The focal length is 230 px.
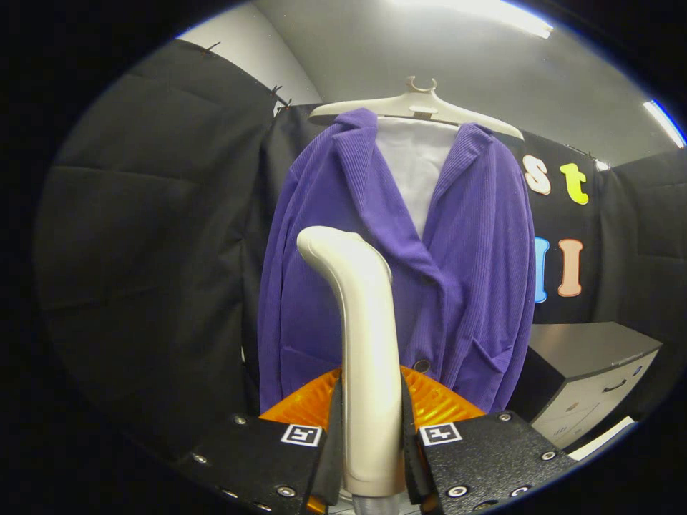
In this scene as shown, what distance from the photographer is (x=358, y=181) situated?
0.813 feet

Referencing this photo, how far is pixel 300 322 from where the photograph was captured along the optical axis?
10.29 inches

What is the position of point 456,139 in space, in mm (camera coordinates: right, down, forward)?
(149, -190, 258)

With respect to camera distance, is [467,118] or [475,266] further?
[467,118]

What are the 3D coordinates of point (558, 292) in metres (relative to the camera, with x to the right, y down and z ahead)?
(0.914, 0.165, 0.677)

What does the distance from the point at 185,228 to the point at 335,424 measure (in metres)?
0.75

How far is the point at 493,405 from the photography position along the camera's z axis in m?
0.24

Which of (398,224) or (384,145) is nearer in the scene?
(398,224)

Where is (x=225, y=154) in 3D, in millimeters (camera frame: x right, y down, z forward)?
(-442, -430, 705)

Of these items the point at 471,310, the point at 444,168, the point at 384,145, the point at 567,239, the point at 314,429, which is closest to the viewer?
the point at 314,429

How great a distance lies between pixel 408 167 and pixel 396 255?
0.14m

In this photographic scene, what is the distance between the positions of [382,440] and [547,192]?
118.7 cm

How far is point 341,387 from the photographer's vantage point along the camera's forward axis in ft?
0.35

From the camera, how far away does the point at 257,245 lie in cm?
77.5

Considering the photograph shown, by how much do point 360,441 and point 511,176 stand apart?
1.218ft

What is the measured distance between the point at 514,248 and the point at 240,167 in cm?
90.3

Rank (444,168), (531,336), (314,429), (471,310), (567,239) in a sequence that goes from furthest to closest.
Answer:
(567,239), (531,336), (444,168), (471,310), (314,429)

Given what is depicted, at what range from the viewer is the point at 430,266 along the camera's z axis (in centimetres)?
23.6

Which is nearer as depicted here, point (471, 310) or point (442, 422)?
point (442, 422)

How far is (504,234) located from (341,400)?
0.28 metres

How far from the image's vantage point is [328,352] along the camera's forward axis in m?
0.25

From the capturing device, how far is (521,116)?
162.1cm

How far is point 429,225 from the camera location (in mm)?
262
